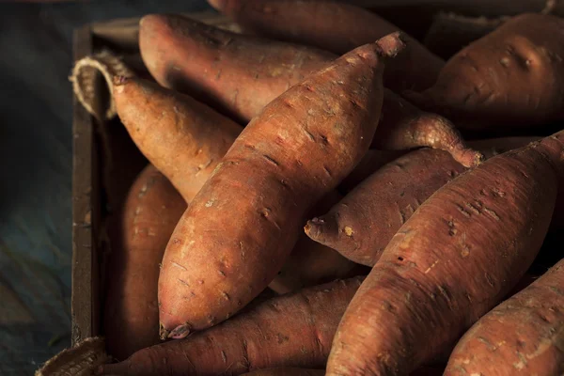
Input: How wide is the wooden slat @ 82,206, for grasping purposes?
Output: 1.1 cm.
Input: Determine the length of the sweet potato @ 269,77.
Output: 20.6 cm.
